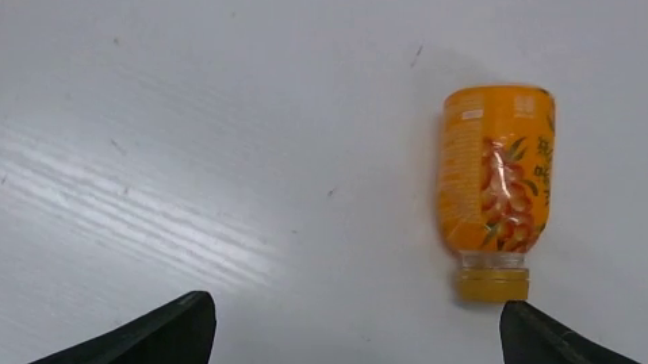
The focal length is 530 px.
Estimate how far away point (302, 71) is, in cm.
30.9
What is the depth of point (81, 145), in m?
0.275
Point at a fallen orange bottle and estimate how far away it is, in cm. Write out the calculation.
Position in the image: (494, 184)
Edge pixels: (487, 302), (499, 85)
Size in the image = √((499 - 487)² + (302 - 85)²) = 217 px
Real size ≈ 11.4 cm
Depth = focal length × real size / size in the image = 530 × 11.4 / 217 = 27.8 cm
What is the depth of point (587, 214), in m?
0.352
